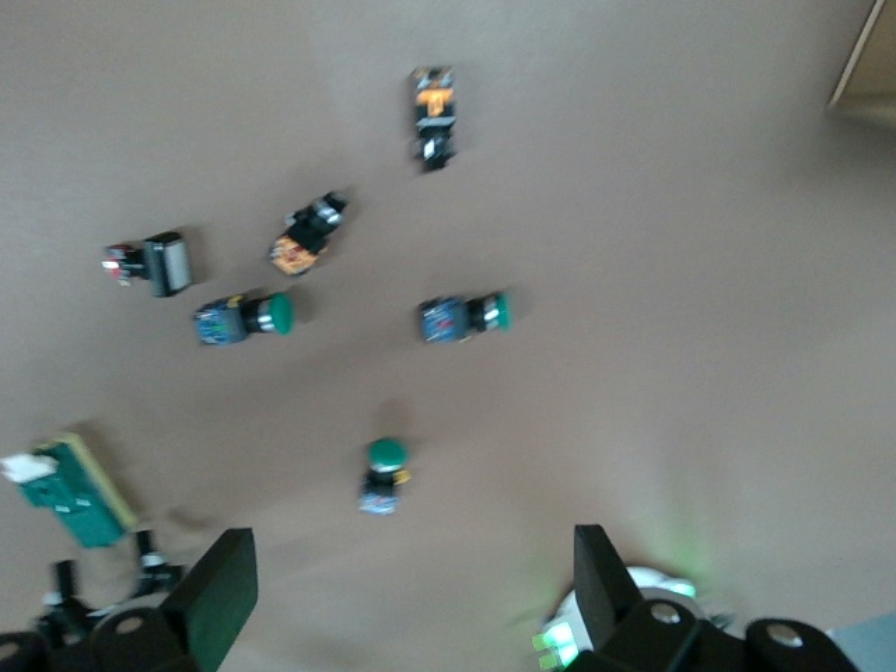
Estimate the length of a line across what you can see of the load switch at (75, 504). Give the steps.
Real size ~ 12.1 cm
Endpoints: (37, 448), (104, 546)
Size in the image = sqrt((104 - 37)**2 + (546 - 448)**2) = 119 px
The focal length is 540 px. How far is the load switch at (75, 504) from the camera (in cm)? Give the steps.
Depth = focal length * real size / size in the image = 540 * 12.1 / 119 = 54.9 cm
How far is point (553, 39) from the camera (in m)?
0.432
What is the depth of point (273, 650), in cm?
68.1
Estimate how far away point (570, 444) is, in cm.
59.2
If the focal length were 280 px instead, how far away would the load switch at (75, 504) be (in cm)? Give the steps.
Depth = focal length * real size / size in the image = 280 * 12.1 / 119 = 28.5 cm
